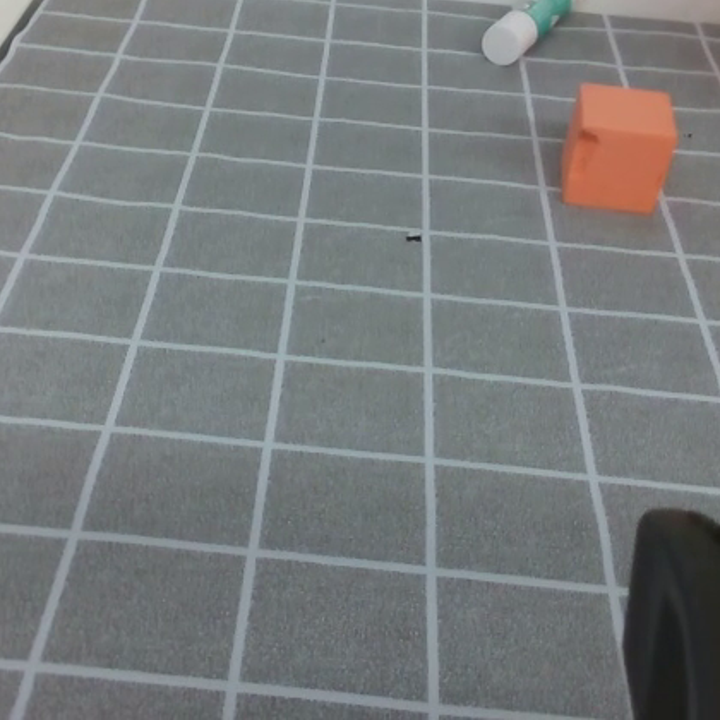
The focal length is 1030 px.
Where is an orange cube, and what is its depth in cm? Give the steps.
Pixel: (621, 138)
Edge pixels: (613, 210), (628, 89)
Span in pixels = sqrt((628 - 613)^2 + (210 - 89)^2) = 122 px
True span ≈ 5.0 cm
Depth = focal length * true span / span in pixels = 1030 * 5.0 / 122 = 42.2 cm
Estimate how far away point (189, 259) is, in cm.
39.7
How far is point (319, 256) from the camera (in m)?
0.402
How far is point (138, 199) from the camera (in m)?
0.426
